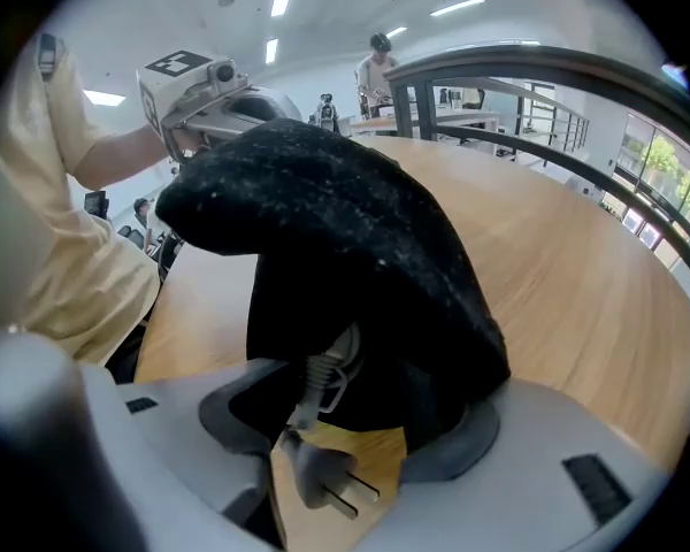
[request] The surface at x=469, y=244 or the surface at x=374, y=139: which one is nearer the camera?
[reply] I'd say the surface at x=469, y=244.
[request] distance the surface at x=429, y=148 and the surface at x=206, y=355
[reply] Close to 582 millimeters.
[request] How far away from the viewer does the surface at x=474, y=244 sit?
[reply] The depth is 148 millimeters.
[request] Please estimate how far the surface at x=474, y=244 lies from the surface at x=403, y=116.
[reply] 781 millimeters or so.
[request] Which is farther from the spot the photo was taken from, the surface at x=429, y=148 or the surface at x=190, y=343?
[reply] The surface at x=429, y=148 is the more distant one.
[request] Give me the range from the camera to the surface at x=403, y=116.
[reply] The depth is 562 millimeters.
[request] What's the distance from my viewpoint to the surface at x=206, y=355?
[reply] 150 millimeters, roughly.
